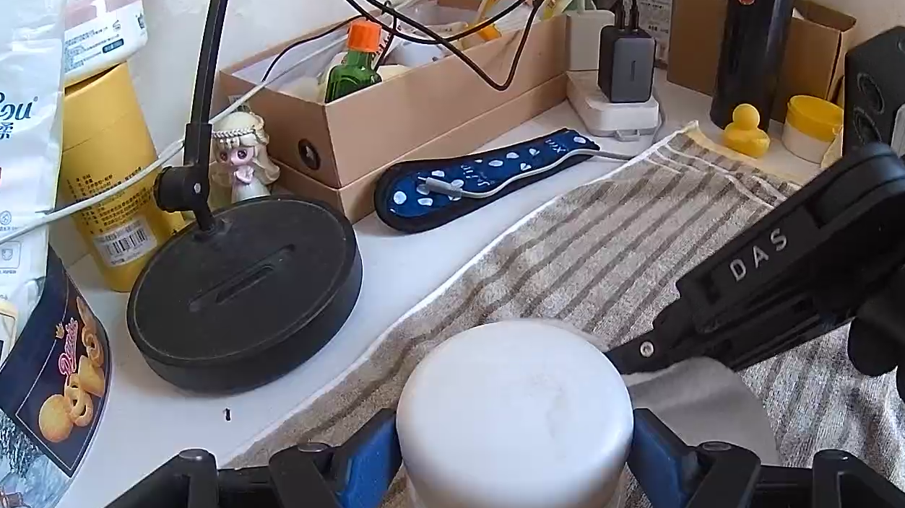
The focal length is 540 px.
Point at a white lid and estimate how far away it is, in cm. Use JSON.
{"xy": [513, 420], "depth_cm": 11.7}
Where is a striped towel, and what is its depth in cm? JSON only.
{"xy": [598, 260], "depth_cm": 34.1}
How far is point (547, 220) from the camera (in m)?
0.372
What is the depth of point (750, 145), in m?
0.442
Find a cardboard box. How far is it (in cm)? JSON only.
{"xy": [818, 45], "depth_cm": 43.0}
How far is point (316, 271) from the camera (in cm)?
29.9
